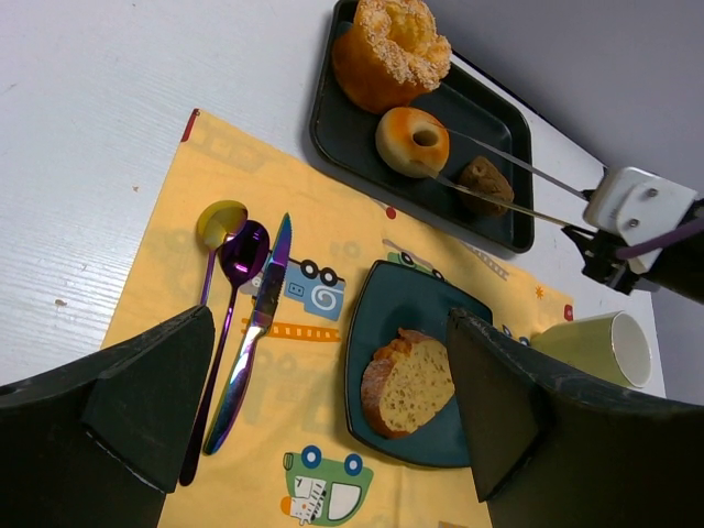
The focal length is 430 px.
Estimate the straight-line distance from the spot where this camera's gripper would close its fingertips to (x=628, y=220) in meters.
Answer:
0.224

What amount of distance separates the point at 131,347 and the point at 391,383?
30.4cm

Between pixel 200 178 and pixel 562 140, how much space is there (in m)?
0.638

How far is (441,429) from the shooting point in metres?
0.418

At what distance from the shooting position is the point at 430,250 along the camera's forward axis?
49.8cm

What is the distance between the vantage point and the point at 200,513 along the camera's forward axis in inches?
12.21

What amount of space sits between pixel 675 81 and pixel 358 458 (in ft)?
2.321

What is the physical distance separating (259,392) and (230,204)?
161mm

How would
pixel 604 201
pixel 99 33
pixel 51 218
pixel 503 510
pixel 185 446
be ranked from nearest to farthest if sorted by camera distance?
pixel 503 510
pixel 185 446
pixel 604 201
pixel 51 218
pixel 99 33

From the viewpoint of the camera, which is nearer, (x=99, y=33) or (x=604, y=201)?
(x=604, y=201)

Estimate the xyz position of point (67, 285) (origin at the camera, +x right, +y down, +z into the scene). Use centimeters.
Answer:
(-19.6, 1.2, 30.4)

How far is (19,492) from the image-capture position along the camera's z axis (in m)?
0.065

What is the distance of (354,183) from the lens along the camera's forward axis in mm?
465

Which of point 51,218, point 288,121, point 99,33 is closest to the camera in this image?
point 51,218

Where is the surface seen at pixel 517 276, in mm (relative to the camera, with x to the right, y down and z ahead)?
(230, 11, 570)

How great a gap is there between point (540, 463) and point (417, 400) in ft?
1.073

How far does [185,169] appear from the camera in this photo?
371 millimetres

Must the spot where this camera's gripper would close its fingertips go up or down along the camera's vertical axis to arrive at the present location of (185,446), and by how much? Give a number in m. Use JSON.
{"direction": "down", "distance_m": 0.035}

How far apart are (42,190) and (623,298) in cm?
79.7

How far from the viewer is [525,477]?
8.3 centimetres

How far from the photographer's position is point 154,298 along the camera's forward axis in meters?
0.331

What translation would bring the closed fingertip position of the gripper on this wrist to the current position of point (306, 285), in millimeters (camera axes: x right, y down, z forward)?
(-29, -1, 253)

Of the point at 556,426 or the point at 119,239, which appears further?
the point at 119,239

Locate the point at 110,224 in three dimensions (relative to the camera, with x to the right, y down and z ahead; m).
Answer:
(-0.179, -0.033, 0.329)

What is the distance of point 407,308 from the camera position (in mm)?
441

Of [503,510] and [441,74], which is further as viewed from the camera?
[441,74]

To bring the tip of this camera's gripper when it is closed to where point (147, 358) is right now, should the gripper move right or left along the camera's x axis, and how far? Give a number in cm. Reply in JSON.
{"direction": "left", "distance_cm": 4.0}
